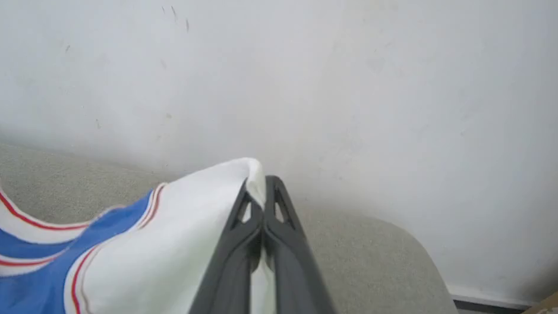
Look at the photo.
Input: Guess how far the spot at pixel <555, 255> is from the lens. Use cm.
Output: Around 63.3 cm.
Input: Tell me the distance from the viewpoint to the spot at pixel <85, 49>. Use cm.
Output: 40.5 cm or so.
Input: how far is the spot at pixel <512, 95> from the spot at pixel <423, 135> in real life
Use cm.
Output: The distance is about 12.7 cm.
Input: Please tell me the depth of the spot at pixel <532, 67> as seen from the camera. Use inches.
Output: 15.5 in or so.
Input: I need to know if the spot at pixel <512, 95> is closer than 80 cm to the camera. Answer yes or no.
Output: Yes.
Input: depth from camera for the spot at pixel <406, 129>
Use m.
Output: It's 0.462 m away.
